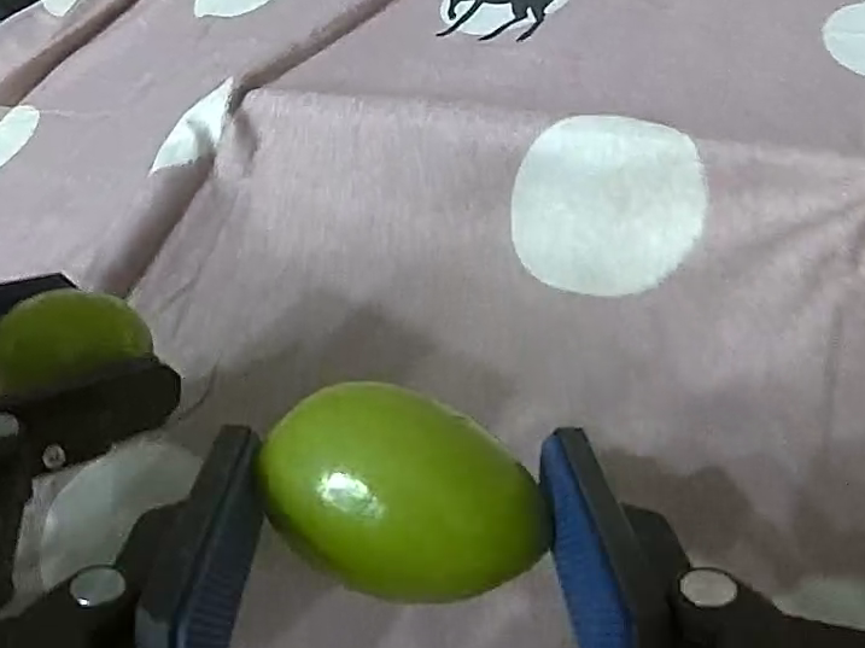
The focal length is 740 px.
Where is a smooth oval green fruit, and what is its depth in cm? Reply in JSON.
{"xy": [381, 486], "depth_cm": 10.0}
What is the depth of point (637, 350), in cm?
22.0
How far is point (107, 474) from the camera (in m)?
0.233
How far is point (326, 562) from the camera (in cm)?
10.2
